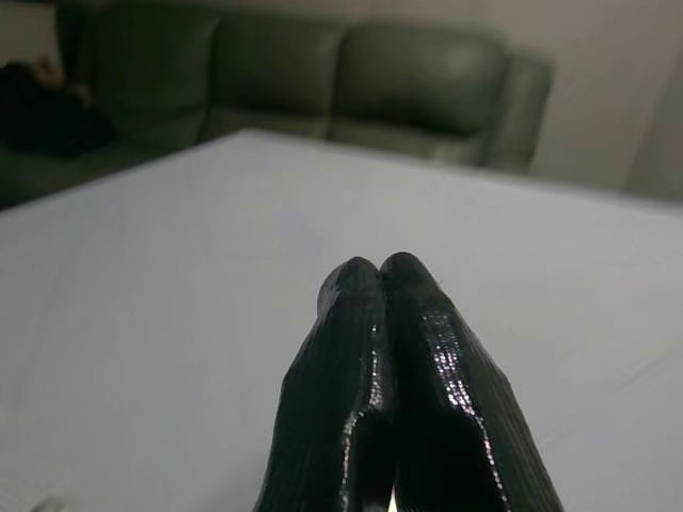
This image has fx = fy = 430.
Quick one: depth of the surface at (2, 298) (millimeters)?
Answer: Maybe 299 mm.
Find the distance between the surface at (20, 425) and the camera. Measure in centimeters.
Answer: The camera is 21.2 cm from the surface at (20, 425).
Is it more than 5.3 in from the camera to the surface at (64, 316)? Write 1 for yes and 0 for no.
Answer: 1
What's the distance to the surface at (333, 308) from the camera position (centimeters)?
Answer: The camera is 7.2 cm from the surface at (333, 308).
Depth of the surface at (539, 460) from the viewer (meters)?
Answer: The camera is 0.060 m from the surface at (539, 460).
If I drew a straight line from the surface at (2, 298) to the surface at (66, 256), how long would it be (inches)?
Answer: Roughly 2.5 in in a straight line.
